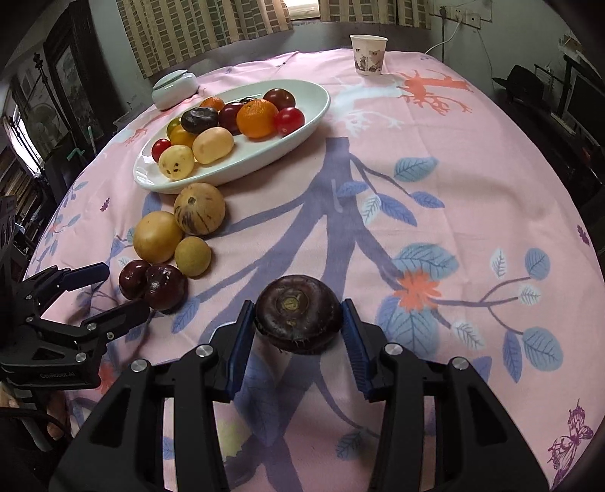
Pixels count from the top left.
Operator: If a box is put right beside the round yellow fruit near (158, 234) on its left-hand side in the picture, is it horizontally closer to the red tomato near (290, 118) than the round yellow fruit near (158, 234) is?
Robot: no
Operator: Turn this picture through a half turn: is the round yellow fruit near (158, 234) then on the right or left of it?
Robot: right
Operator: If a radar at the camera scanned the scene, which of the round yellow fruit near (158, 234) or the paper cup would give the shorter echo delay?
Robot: the round yellow fruit
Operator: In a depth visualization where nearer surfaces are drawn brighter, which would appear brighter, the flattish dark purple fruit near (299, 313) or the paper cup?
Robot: the flattish dark purple fruit
